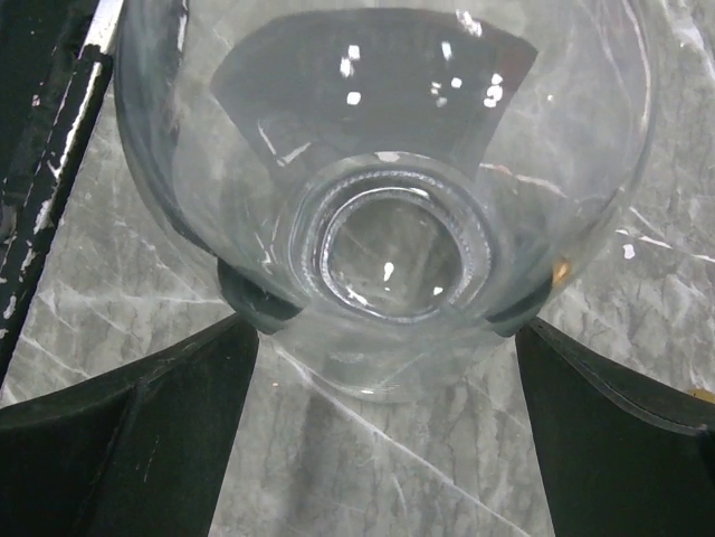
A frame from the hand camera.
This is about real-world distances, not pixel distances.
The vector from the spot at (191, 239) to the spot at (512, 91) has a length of 16.9 centimeters.
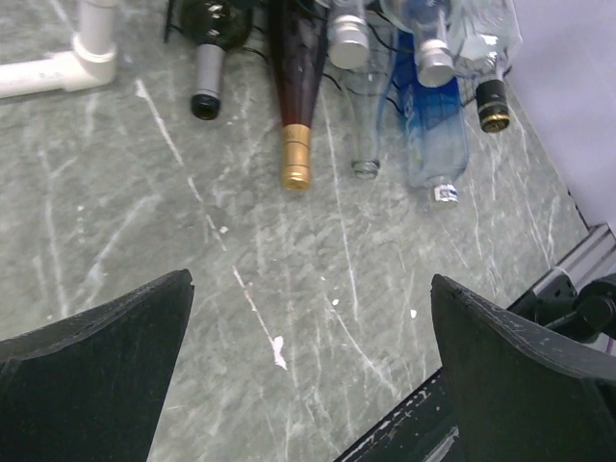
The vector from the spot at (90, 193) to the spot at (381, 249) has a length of 31.3 centimeters.
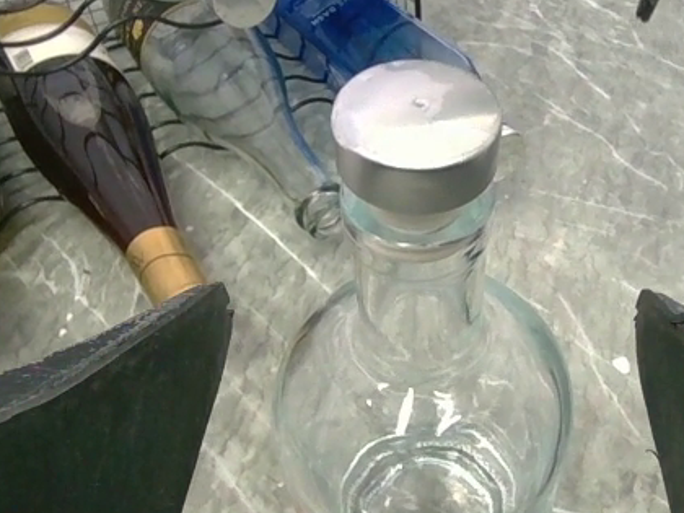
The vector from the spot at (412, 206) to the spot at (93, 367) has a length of 6.0 centimeters.
